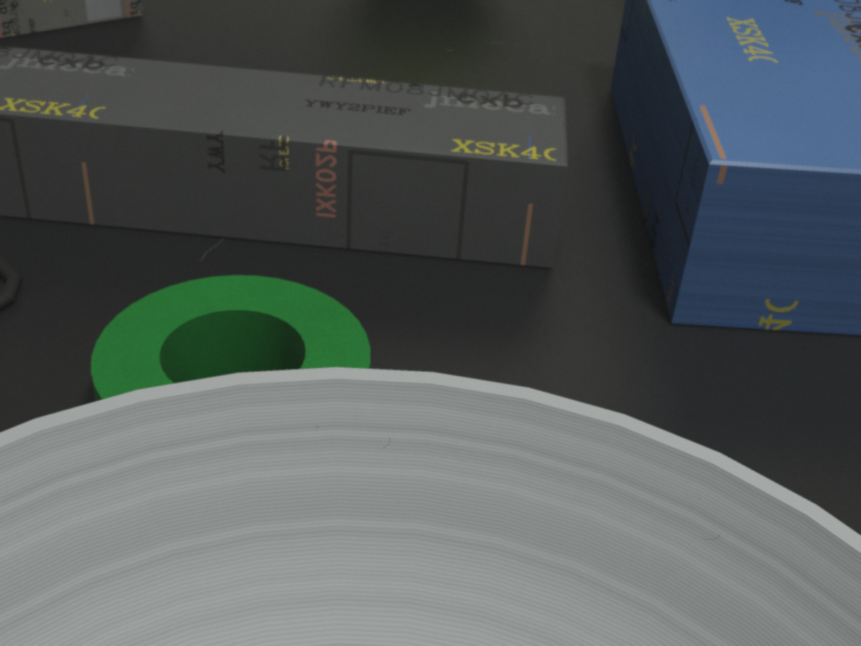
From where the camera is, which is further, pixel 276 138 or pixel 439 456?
pixel 276 138

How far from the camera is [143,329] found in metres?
0.250

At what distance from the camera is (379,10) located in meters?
0.468

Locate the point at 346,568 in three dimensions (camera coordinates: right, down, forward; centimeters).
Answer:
(-1.4, 4.2, 18.8)

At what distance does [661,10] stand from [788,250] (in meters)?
0.106

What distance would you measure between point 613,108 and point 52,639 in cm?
29.3

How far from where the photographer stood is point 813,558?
0.164m

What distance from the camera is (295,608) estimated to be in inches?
7.32

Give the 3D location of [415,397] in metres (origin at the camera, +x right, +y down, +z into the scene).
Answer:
(-0.002, 0.012, 0.185)

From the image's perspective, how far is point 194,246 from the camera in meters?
0.313

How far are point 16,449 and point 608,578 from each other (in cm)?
9.6

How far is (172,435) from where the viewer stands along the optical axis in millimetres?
179

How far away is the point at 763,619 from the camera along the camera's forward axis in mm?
169

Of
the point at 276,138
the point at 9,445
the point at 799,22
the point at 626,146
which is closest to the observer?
the point at 9,445

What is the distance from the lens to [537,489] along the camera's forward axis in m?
0.185

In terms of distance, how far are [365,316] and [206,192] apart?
0.196ft

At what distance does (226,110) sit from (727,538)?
0.636 feet

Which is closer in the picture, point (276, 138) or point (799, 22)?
point (276, 138)

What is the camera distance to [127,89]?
0.315 meters

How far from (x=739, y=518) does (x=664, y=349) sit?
0.119m

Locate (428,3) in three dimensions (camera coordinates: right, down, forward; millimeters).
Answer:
(-1, -138, 478)

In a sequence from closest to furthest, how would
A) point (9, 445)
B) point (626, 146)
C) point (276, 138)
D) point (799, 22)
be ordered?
point (9, 445) → point (276, 138) → point (799, 22) → point (626, 146)
